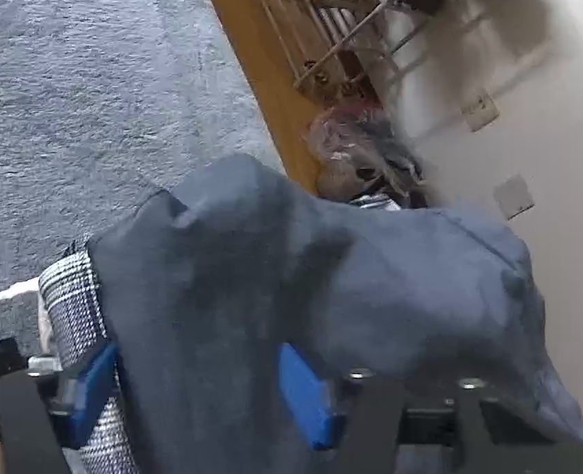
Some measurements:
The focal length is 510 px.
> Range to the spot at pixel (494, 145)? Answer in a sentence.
From where the picture was taken, the spot at pixel (494, 145) is about 44.6 inches away.
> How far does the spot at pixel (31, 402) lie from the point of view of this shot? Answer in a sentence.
The distance between the lens and the spot at pixel (31, 402) is 3.2 inches.
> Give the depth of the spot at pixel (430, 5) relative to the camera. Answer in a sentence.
The estimated depth of the spot at pixel (430, 5) from the camera is 43.2 inches.
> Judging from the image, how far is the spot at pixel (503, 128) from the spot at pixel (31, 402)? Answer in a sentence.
A straight line from the spot at pixel (503, 128) to the spot at pixel (31, 402) would be 47.1 inches long.
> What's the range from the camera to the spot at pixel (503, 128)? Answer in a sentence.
The distance from the camera to the spot at pixel (503, 128) is 43.6 inches.
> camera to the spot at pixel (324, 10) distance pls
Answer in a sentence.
The z-distance from the camera to the spot at pixel (324, 10) is 48.9 inches.
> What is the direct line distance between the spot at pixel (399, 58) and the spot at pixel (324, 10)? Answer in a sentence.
Taking depth into account, the spot at pixel (399, 58) and the spot at pixel (324, 10) are 9.1 inches apart.
